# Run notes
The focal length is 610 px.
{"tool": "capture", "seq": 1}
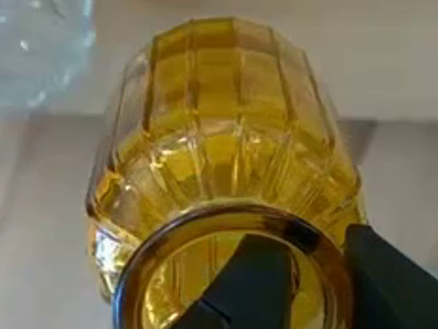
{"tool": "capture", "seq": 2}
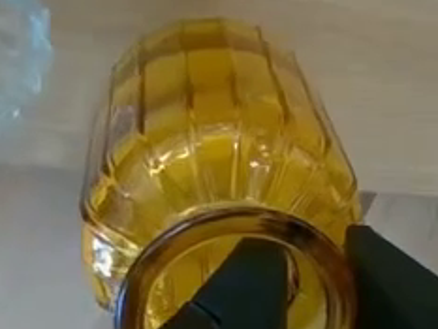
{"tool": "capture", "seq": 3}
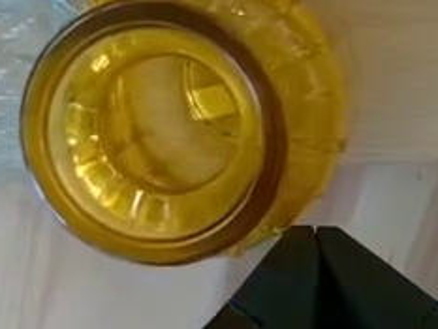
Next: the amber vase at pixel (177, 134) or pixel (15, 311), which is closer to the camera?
the amber vase at pixel (177, 134)

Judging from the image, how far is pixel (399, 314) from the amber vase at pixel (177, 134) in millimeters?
71 mm

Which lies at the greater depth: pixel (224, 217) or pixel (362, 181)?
pixel (362, 181)

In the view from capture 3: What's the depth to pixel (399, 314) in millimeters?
70 mm

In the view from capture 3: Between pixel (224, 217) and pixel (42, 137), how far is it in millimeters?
39 mm

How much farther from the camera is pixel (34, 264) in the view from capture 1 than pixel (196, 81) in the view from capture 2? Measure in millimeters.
189 mm

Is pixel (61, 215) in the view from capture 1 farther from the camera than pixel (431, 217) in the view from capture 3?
yes

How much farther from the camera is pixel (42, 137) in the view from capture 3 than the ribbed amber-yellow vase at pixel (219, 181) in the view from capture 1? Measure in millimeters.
23 mm

